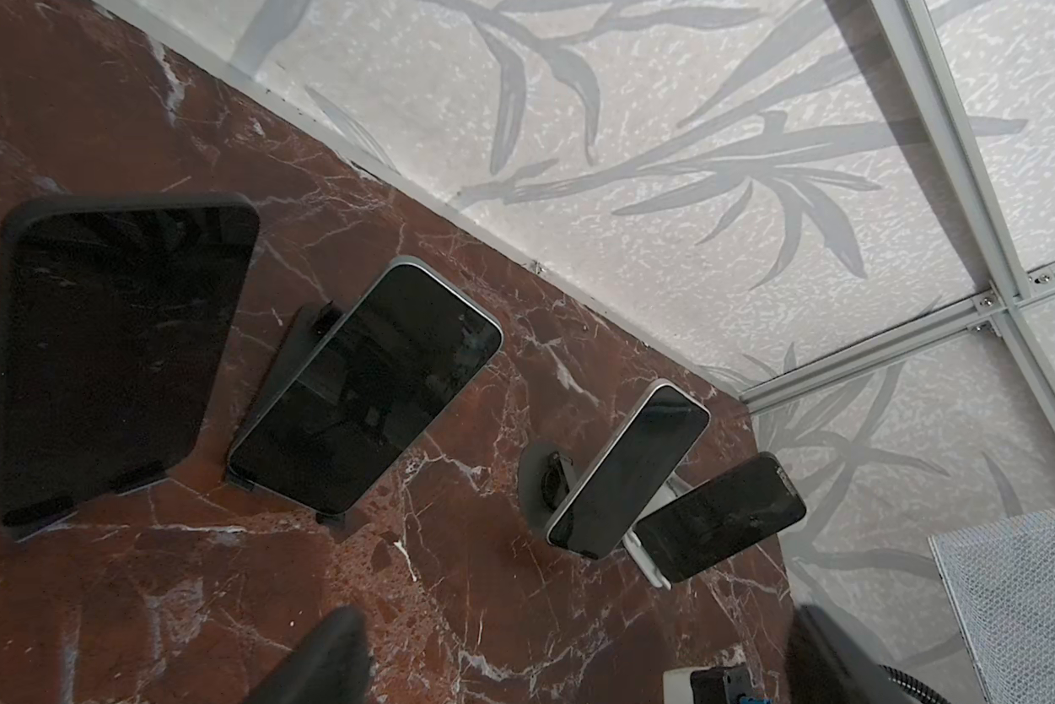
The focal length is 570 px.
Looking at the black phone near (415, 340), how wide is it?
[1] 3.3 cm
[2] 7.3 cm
[2] 7.3 cm
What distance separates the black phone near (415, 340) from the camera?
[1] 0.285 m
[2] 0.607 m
[1] 0.285 m
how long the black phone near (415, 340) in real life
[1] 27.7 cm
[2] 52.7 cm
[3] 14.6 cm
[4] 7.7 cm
[3] 14.6 cm
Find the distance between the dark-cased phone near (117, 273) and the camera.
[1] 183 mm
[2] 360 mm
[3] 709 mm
[1] 183 mm
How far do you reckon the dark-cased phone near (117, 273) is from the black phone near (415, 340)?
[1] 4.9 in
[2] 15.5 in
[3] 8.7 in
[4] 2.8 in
[1] 4.9 in
